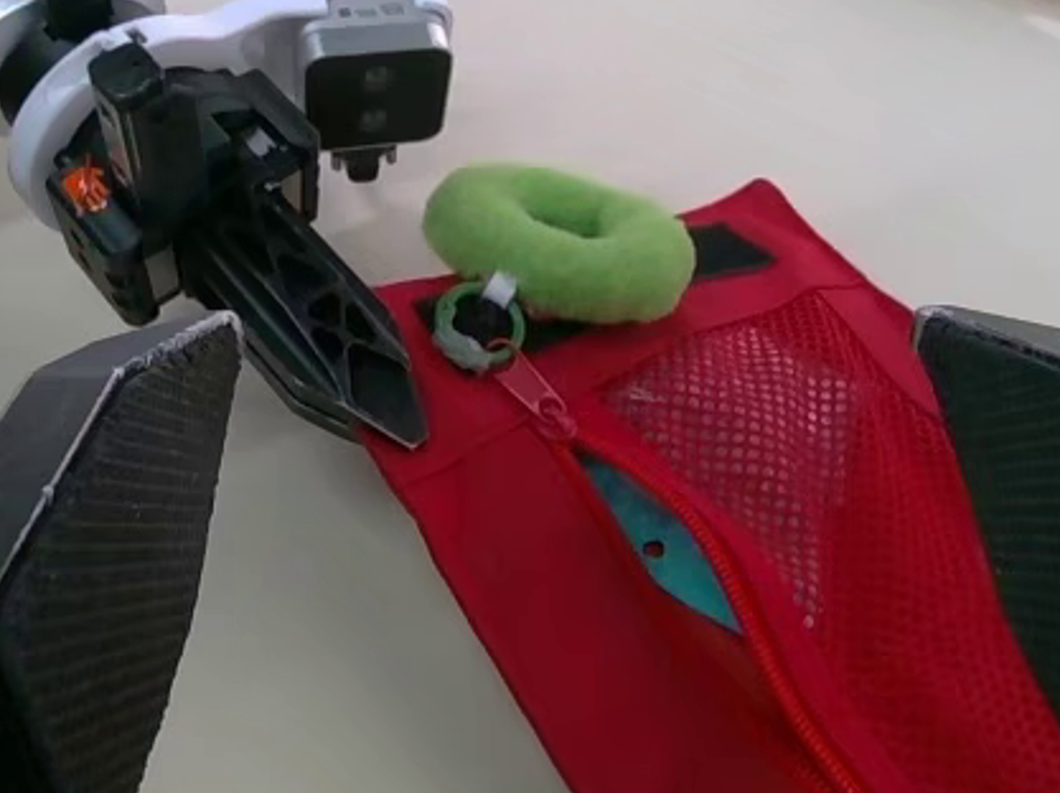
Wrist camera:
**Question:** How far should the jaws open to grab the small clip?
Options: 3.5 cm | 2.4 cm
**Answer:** 2.4 cm

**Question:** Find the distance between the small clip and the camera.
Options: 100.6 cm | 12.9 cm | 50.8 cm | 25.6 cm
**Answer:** 25.6 cm

